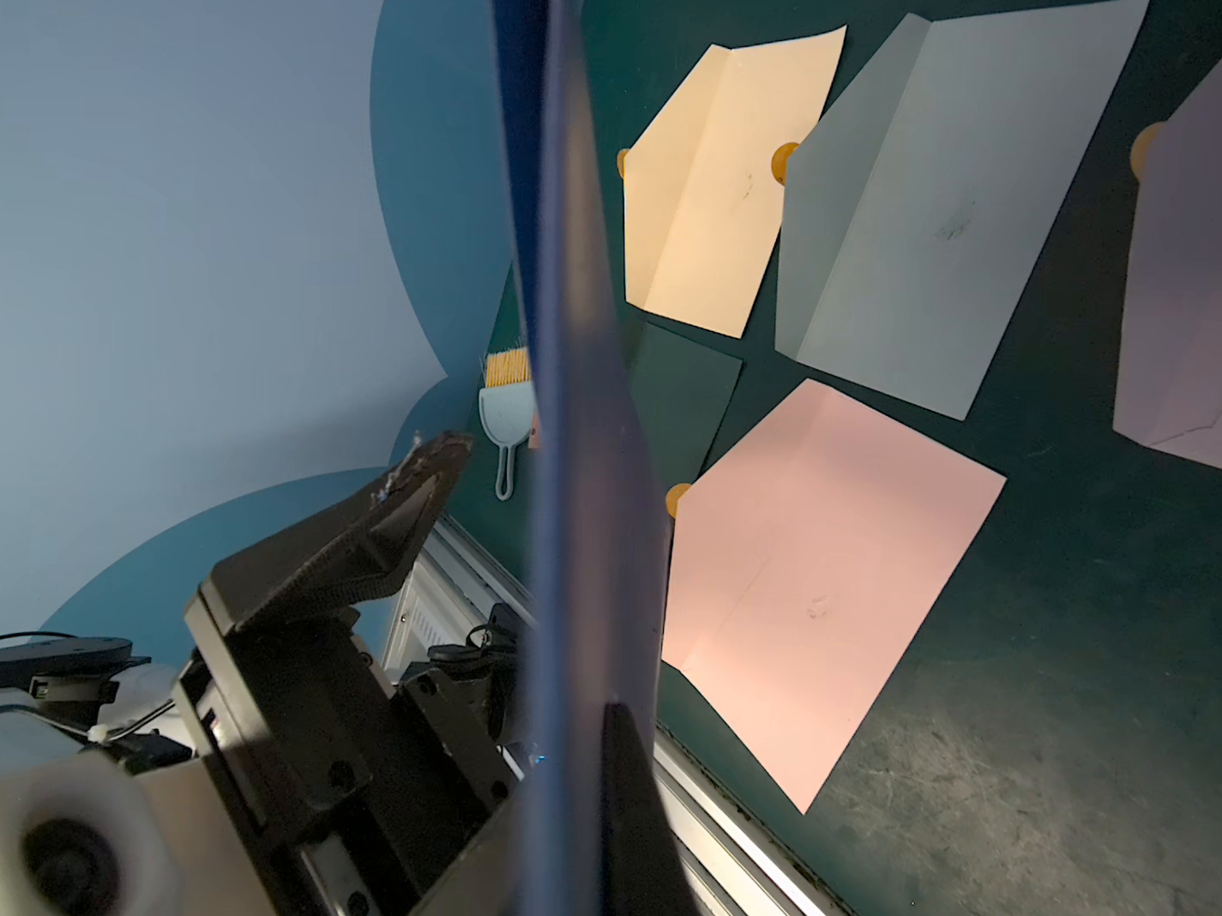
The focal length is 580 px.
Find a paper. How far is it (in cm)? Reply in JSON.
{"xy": [936, 163], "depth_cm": 35.8}
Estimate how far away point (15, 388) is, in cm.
51.2
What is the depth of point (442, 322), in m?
0.720
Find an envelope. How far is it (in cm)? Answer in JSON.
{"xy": [701, 188], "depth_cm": 49.6}
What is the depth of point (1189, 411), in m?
0.260
